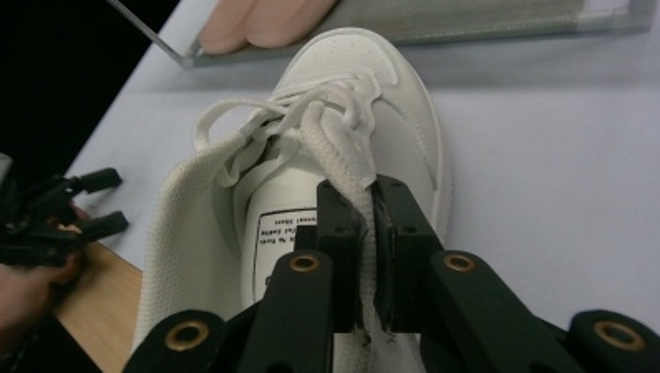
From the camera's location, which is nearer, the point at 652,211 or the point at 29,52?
the point at 652,211

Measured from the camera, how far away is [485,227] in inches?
7.62

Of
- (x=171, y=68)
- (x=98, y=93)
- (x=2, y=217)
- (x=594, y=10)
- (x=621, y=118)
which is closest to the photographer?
(x=621, y=118)

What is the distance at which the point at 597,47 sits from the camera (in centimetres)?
20.4

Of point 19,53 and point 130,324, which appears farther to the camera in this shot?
point 19,53

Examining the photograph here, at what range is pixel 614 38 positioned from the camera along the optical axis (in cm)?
20.1

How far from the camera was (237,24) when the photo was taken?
39.9 centimetres

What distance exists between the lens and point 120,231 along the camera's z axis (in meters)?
0.38

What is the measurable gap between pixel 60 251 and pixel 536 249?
40.5 cm

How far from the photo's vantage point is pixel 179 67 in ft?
1.64

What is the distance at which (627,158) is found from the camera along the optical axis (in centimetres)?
17.3

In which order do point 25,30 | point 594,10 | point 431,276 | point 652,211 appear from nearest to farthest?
1. point 431,276
2. point 652,211
3. point 594,10
4. point 25,30

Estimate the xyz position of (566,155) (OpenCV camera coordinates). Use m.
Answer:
(0.124, -0.017, 0.188)

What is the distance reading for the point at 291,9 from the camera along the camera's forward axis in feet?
1.13

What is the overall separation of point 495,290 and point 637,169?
16.0 cm

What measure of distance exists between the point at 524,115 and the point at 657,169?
2.63 inches

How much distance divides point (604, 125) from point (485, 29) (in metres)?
0.10

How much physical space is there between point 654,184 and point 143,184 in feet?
1.42

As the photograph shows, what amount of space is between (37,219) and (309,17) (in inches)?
13.50

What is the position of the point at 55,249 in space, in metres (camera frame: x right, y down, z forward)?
(-0.267, 0.061, 0.347)

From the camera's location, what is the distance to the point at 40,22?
886mm

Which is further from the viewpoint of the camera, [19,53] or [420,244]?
[19,53]

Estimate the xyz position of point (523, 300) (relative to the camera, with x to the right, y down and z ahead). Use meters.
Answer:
(0.091, 0.054, 0.170)
